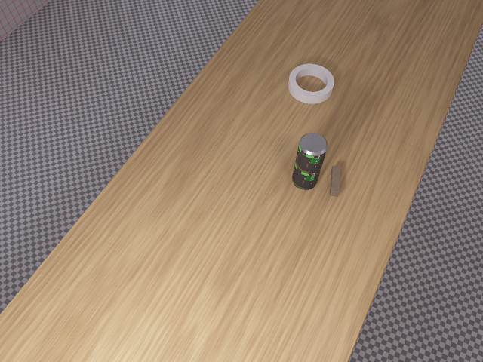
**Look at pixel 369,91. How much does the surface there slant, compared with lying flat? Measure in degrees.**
0

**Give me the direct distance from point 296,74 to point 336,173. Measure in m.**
0.28

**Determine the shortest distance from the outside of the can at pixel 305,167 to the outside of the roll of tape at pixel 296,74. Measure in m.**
0.19

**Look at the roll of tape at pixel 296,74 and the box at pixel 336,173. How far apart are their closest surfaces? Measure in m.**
0.19

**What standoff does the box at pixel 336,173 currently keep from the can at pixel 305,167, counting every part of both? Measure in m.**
0.03

